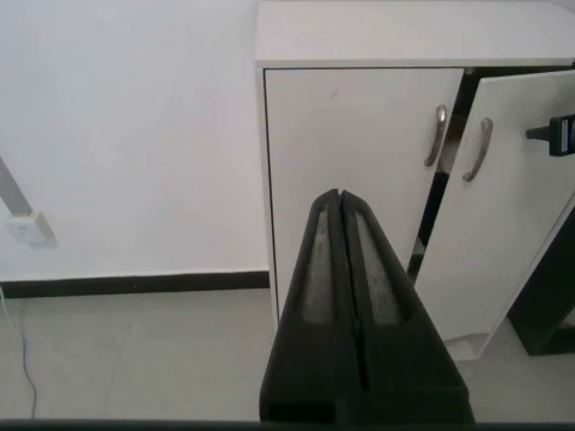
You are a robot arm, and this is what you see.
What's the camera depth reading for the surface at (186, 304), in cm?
123.5 centimeters

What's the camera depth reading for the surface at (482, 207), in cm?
70.0 centimeters

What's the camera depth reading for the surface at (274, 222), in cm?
67.8 centimeters

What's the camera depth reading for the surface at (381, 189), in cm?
65.6 centimeters

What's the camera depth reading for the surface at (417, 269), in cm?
82.3 centimeters

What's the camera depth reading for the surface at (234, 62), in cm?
81.6 centimeters

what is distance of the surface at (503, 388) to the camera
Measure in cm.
104.6 centimeters

